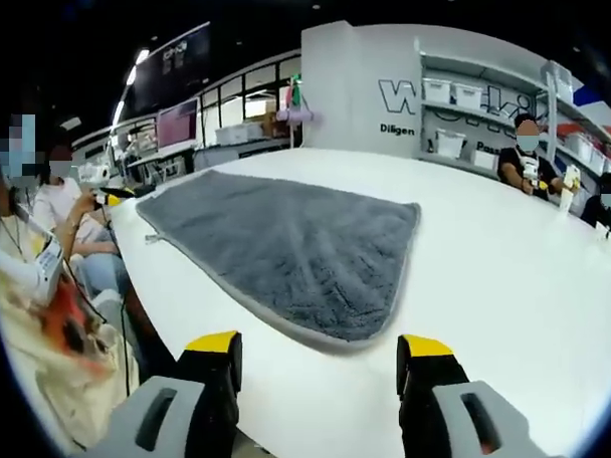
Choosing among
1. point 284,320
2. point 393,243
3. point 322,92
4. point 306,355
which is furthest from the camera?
point 322,92

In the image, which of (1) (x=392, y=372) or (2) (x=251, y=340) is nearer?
(1) (x=392, y=372)

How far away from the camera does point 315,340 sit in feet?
0.475

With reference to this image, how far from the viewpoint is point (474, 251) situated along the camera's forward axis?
0.753 feet

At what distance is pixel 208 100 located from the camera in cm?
480.5

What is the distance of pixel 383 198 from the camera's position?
419 mm

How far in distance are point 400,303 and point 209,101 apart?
6.577 metres

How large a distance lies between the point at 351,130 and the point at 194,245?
2865 millimetres

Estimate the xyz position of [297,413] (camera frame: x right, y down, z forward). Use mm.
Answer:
(-6, 112, 93)

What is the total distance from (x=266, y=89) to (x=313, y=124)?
6.374 feet

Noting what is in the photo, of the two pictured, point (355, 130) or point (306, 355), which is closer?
point (306, 355)

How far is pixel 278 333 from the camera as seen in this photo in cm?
15.2

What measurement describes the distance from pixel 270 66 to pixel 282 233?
4.647 m

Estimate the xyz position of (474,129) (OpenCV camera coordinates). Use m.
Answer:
(2.013, -1.255, 1.744)

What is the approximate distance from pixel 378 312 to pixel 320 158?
862 mm

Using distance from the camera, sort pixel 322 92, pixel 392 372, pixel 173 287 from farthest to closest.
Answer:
pixel 322 92, pixel 173 287, pixel 392 372

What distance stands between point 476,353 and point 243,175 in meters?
0.729

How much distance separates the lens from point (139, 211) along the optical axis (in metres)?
0.449

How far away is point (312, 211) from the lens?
1.125ft

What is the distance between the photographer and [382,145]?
2562 millimetres

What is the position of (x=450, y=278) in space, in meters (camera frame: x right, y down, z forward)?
(0.160, 0.053, 0.190)

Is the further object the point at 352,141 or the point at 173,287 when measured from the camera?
the point at 352,141

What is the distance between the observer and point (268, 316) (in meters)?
0.168
